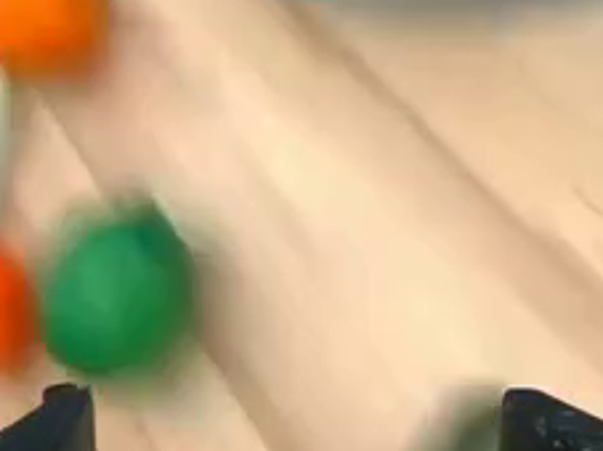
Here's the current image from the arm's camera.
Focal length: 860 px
Check: pixel (333, 319) nearer than 60cm to camera? Yes
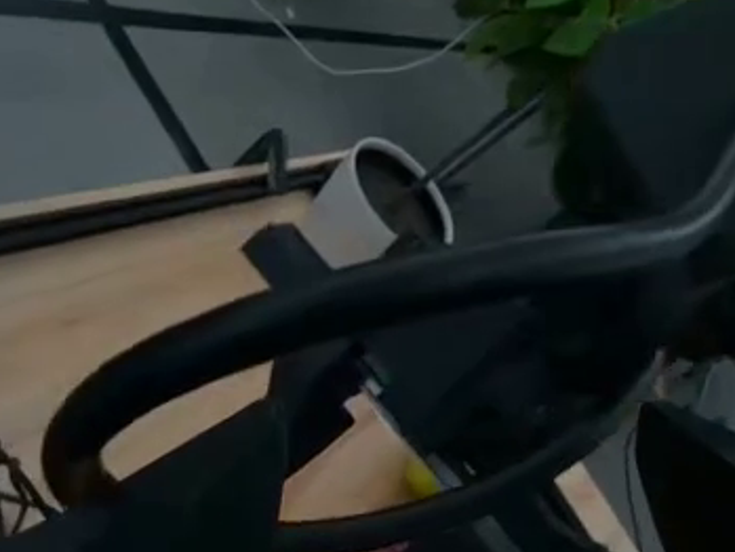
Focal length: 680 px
Check: pixel (388, 479) nearer than 40cm to camera? No
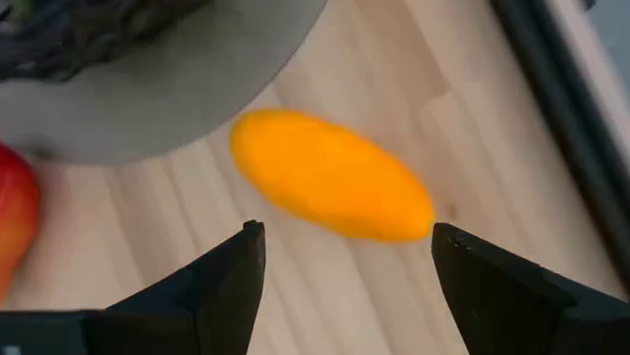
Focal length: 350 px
Check: pixel (363, 186) nearer than 7cm to camera? No
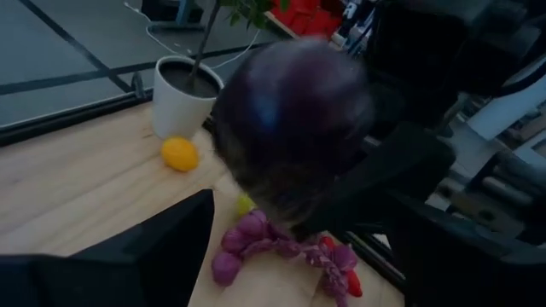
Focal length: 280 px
Check: pixel (195, 25) nearer than 200cm to camera? No
